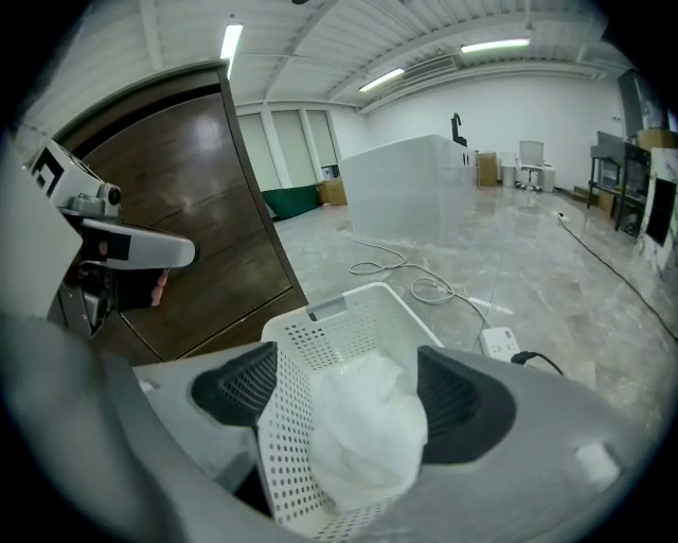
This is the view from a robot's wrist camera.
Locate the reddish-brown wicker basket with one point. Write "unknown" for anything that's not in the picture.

unknown

